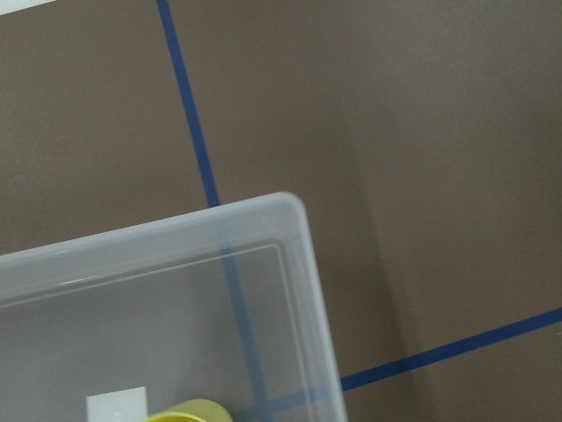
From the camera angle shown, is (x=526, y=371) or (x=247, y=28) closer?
(x=526, y=371)

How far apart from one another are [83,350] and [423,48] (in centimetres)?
38.0

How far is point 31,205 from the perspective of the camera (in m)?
0.343

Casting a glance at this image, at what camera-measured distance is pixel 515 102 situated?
1.192 feet

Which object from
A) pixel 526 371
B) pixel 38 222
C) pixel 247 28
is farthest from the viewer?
pixel 247 28

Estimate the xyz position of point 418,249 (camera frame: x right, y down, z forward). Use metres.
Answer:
(0.111, 0.031, 0.337)

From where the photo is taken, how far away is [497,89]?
36.6 cm

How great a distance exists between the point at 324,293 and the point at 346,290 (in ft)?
0.060

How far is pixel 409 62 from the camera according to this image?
370 millimetres

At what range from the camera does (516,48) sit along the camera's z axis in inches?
14.70

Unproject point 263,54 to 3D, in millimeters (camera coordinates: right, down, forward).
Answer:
(-15, -138, 371)

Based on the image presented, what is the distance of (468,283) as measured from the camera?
332 mm

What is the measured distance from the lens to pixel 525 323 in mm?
326

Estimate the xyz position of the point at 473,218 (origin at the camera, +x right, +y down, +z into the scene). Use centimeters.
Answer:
(15.8, 0.6, 34.3)

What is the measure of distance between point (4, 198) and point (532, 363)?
44.2 cm

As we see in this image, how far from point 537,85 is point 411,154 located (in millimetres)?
131

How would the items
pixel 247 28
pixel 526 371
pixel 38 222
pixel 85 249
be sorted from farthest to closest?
pixel 247 28
pixel 38 222
pixel 526 371
pixel 85 249

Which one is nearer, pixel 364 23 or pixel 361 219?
pixel 361 219

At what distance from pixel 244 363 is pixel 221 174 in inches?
5.97

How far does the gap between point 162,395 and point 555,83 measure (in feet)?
1.373

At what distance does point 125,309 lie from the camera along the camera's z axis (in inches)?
12.82

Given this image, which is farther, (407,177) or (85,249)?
(407,177)

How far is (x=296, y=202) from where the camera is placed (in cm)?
25.1
